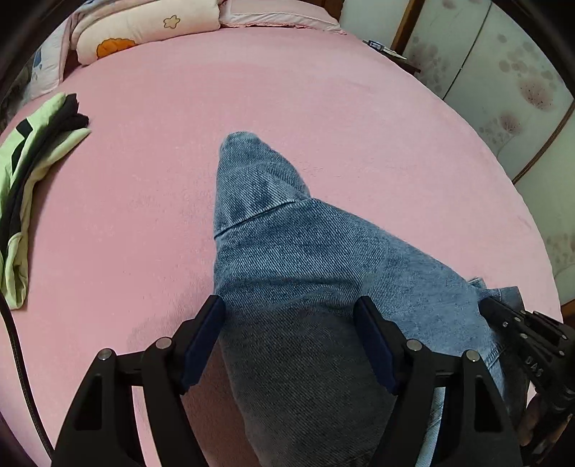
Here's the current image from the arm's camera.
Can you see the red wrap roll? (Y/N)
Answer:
N.
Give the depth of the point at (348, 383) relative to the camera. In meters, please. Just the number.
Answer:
0.084
